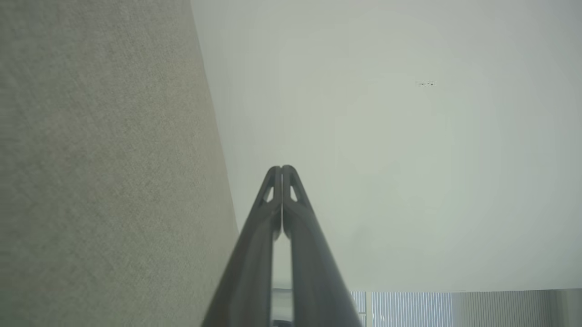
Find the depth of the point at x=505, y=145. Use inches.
Approximately 26.9 in.
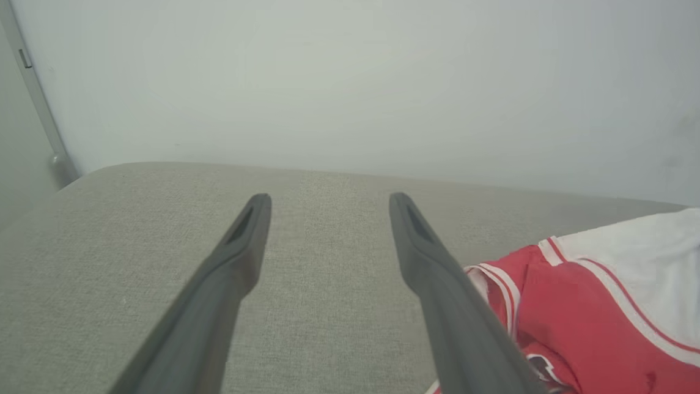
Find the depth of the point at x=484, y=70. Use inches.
Approximately 21.7 in.
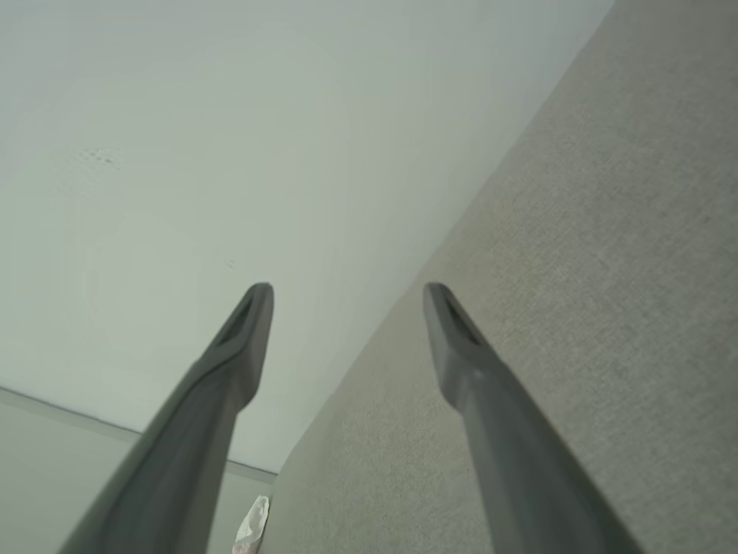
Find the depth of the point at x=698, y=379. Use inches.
Approximately 6.1 in.
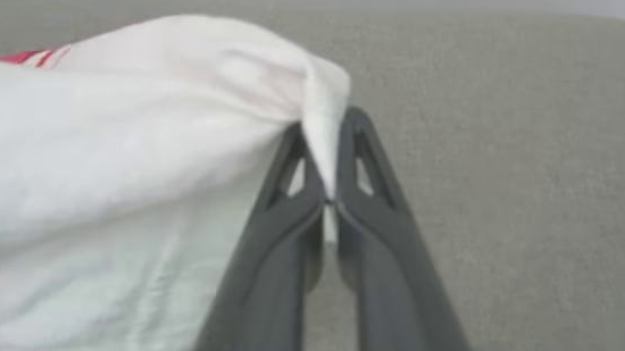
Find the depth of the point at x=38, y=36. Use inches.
Approximately 15.6 in.
